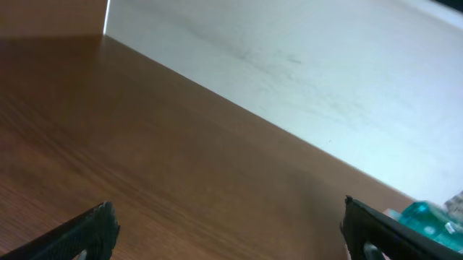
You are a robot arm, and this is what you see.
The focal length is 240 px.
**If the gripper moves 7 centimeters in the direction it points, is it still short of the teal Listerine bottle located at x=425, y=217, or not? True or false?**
True.

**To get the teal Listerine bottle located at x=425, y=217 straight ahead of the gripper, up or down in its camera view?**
Camera frame says down.

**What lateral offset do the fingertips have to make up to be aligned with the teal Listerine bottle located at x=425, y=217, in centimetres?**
Best guess: 24 centimeters to the right.

